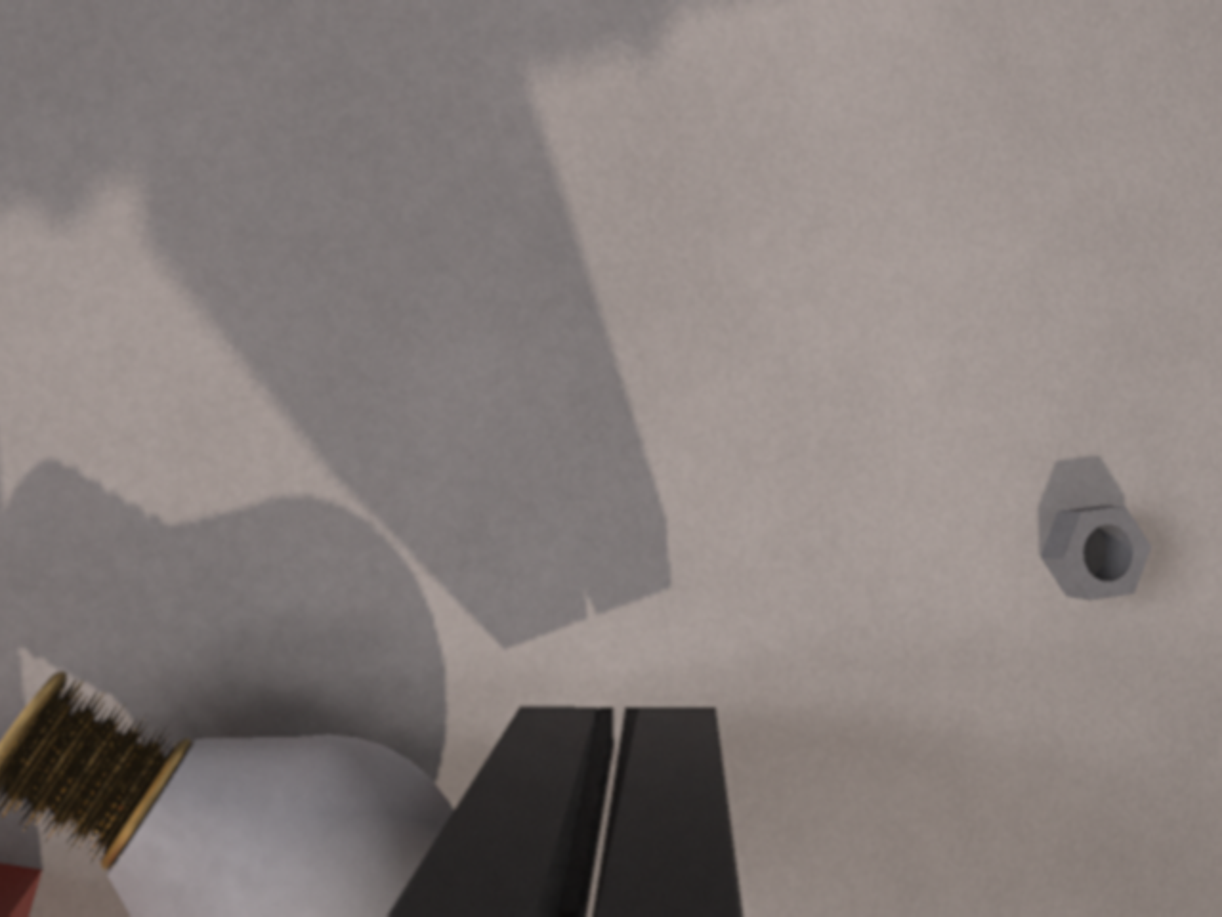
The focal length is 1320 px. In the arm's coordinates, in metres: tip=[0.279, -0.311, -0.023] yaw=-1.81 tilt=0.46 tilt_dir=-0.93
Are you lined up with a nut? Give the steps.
Nut: pixel (1119, 553)
Going straight down, the gripper lands at: (596, 707)
Gap right in the image ≈ 0.058 m
Gap up in the image ≈ 0.015 m
Image right, in the arm's axes = (cos(yaw), sin(yaw)) = (cos(-1.81), sin(-1.81)) = (-0.237, -0.972)
Image up, in the arm's axes = (-sin(yaw), cos(yaw)) = (0.972, -0.237)
Move = gap right × image right + gap up × image up = 0.058 × (-0.237, -0.972) + 0.015 × (0.972, -0.237) = (0.001, -0.060) m
Goal = tip + move = (0.279, -0.311) + (0.001, -0.060) = (0.280, -0.371) m
Distance to move = √(0.001² + (-0.060)²) = 0.060 m
Lined up (within 0.02 m)? 0.060 ≥ 0.02, so no
